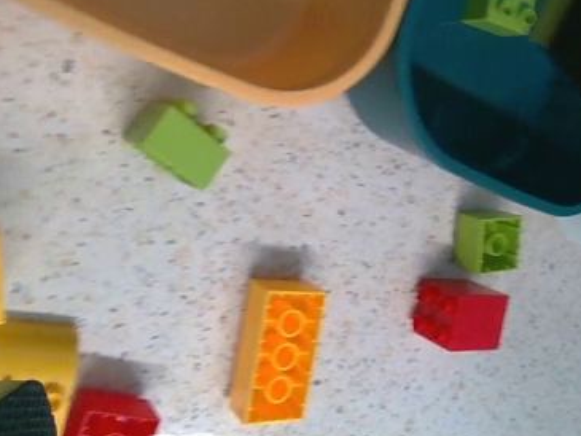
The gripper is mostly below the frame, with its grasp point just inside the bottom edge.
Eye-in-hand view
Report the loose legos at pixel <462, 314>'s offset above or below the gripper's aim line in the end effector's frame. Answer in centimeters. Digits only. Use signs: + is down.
+13.5
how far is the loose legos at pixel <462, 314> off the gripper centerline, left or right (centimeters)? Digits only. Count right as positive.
+6.8
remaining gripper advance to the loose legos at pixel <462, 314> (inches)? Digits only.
7.7
